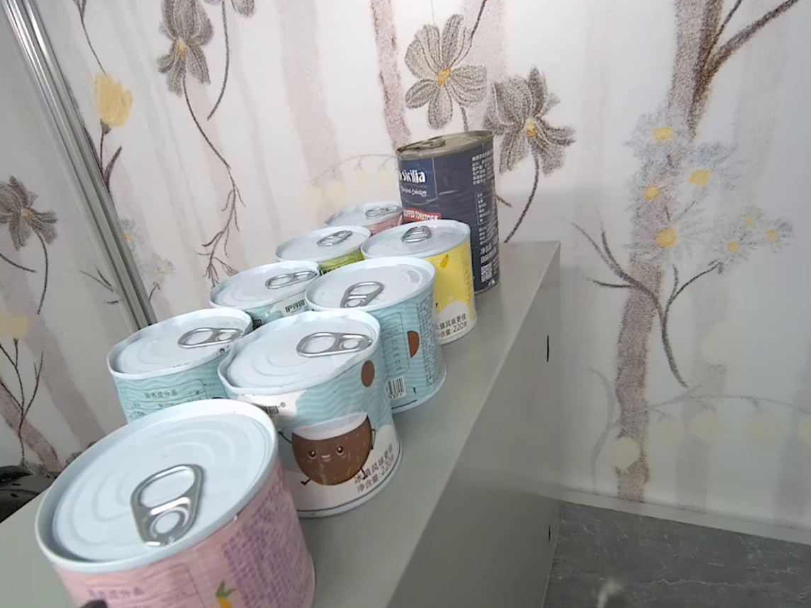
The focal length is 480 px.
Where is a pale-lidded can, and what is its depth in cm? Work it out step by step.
Location: (383, 287)
Endpoints: (353, 263), (444, 379)
Span in the image = √((444 − 353)² + (379 − 263)²) = 147 px
True span ≈ 8.7 cm
Distance from the camera = focal length × true span ÷ span in the image = 480 × 8.7 ÷ 147 = 28.4 cm
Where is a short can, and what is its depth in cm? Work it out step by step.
Location: (435, 240)
Endpoints: (403, 226), (475, 310)
Span in the image = √((475 − 403)² + (310 − 226)²) = 111 px
True span ≈ 7.9 cm
Distance from the camera = focal length × true span ÷ span in the image = 480 × 7.9 ÷ 111 = 34.2 cm
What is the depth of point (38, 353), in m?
0.767
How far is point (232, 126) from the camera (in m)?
0.676
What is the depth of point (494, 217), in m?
0.372
